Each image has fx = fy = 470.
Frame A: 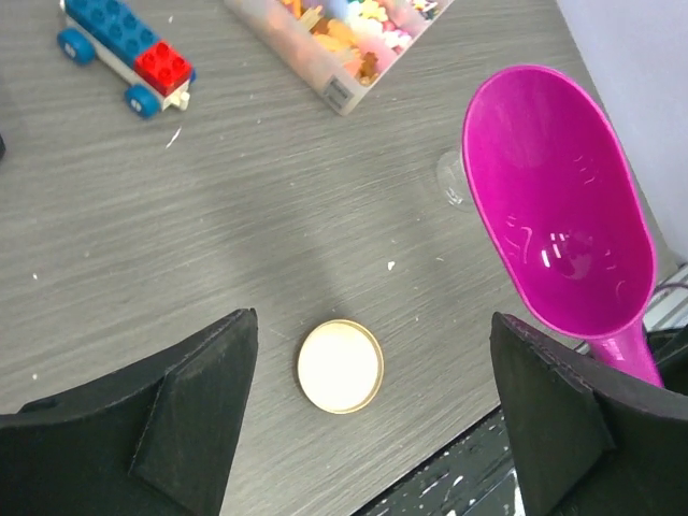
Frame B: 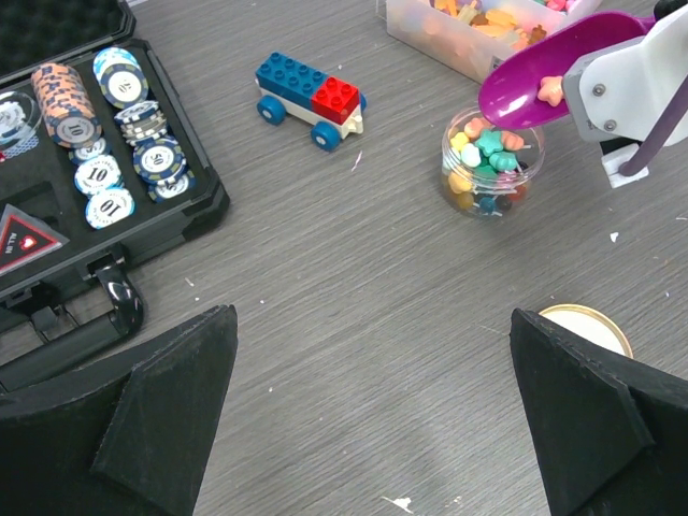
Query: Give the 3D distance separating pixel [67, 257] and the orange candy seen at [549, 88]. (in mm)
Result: 378
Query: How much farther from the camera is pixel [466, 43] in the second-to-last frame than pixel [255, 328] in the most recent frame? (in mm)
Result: 245
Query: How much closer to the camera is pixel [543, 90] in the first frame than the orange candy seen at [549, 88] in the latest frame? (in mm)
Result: 152
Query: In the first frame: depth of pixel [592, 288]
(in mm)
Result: 193
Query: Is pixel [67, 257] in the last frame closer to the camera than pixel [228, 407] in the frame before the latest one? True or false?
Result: false
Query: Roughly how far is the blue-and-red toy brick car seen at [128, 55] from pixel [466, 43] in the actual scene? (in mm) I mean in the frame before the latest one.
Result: 442
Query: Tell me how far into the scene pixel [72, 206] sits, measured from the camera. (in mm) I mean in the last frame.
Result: 391
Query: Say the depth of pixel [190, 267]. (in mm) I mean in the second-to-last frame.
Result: 410
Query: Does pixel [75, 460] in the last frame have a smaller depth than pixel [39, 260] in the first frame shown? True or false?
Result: true
